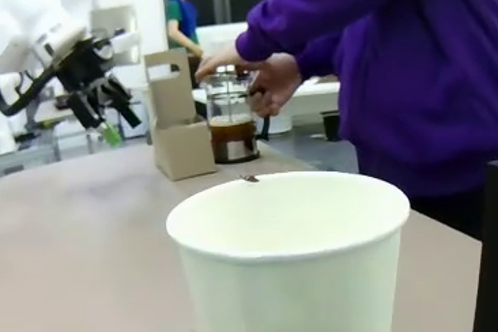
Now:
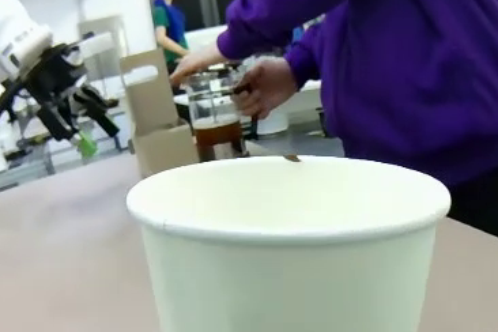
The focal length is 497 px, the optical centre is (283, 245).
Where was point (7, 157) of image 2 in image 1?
[16, 138]
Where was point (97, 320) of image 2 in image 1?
[122, 292]
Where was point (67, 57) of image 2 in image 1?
[99, 51]
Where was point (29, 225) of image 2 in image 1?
[49, 205]
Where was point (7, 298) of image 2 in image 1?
[34, 269]
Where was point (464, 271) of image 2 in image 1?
[449, 269]
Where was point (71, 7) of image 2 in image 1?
out of view
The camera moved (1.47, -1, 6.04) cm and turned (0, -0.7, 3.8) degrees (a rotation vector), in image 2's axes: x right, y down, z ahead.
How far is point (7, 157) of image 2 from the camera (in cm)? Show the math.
In image 1: (16, 138)
Lens distortion: too large to triangulate
Estimated depth ≈ 240.7 cm
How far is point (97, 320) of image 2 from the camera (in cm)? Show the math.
In image 1: (122, 292)
Lens distortion: too large to triangulate
Estimated depth ≈ 42.4 cm
